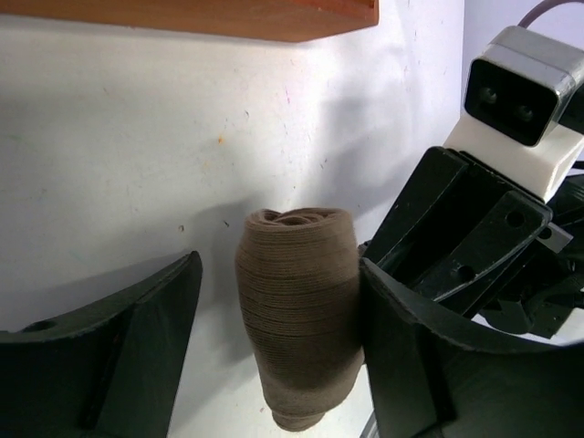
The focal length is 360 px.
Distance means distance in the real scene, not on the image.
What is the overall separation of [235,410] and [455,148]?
18.5cm

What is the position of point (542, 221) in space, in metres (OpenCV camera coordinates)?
(0.112, 0.000, 0.157)

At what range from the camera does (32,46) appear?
0.321ft

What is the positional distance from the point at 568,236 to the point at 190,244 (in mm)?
174

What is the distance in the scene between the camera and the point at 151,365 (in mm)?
97

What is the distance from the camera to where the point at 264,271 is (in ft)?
0.402

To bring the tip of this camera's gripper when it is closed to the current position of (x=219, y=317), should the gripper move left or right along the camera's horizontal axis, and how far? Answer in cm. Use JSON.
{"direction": "left", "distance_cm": 2.8}

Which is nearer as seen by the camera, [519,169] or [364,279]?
[364,279]

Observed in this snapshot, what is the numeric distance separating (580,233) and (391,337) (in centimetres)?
18.7

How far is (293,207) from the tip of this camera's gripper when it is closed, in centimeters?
7.0

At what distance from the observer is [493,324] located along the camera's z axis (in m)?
0.280

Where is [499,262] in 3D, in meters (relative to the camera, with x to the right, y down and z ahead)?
(0.095, 0.019, 0.162)

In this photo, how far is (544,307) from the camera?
0.263 meters

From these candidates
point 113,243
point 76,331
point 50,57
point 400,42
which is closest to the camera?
point 76,331

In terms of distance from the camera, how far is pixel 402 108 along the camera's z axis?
358mm

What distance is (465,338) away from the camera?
6.9 cm

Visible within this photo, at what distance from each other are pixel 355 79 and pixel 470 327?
225 mm

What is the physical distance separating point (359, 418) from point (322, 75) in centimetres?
31.5

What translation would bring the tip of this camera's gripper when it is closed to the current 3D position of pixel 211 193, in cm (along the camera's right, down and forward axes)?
(-2.9, -3.0, 0.9)

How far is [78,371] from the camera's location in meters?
0.063

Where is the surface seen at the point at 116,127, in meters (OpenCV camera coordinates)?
(-0.059, -0.032, 0.120)

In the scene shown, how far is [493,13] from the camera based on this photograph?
0.557 meters

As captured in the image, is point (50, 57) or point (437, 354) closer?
point (437, 354)

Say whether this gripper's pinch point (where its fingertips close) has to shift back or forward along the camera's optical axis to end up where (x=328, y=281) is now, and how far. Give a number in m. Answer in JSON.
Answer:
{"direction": "back", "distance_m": 0.029}

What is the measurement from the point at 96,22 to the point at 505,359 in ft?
0.439

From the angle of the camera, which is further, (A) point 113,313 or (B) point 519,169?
(B) point 519,169

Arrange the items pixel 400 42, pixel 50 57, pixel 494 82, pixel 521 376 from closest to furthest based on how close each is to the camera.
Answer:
pixel 521 376
pixel 50 57
pixel 494 82
pixel 400 42
